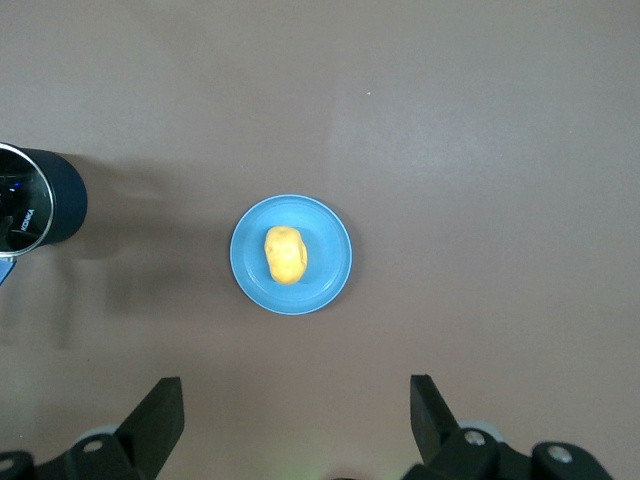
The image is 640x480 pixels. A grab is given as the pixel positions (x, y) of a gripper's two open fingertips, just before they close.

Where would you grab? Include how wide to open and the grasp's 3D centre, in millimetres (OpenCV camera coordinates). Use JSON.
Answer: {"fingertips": [[264, 259], [311, 246]], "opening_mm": 80, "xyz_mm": [-55, 19, 623]}

